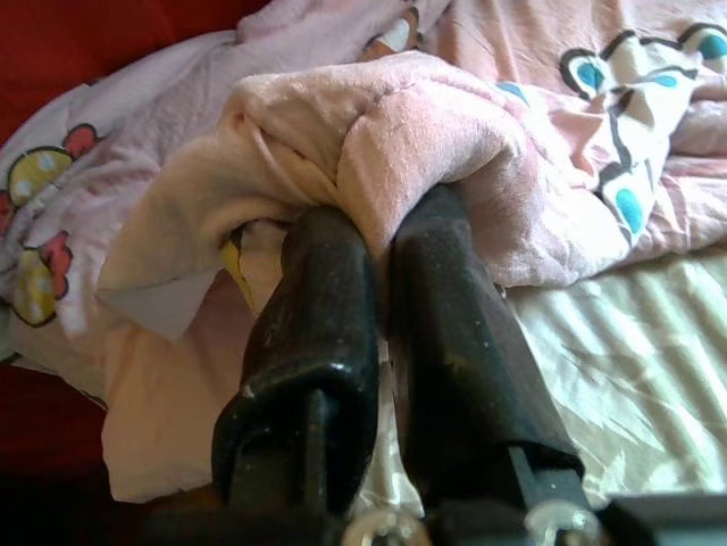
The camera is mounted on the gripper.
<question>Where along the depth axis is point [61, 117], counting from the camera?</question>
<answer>around 39.9 centimeters</answer>
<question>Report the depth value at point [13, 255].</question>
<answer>around 39.7 centimeters</answer>
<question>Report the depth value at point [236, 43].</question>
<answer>around 42.3 centimeters</answer>
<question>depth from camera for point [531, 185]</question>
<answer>around 10.8 centimeters</answer>
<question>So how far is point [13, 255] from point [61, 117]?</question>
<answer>around 12.9 centimeters</answer>
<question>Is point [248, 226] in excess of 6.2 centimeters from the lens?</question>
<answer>yes</answer>
